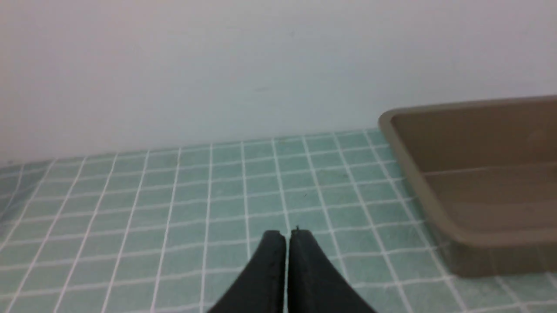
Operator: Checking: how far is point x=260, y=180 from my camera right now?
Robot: 48.0 centimeters.
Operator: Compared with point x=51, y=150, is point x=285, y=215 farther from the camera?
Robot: No.
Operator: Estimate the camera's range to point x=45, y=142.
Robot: 52.9 centimeters.
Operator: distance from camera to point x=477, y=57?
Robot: 50.3 centimeters.
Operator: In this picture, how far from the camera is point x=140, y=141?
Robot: 54.3 centimeters.
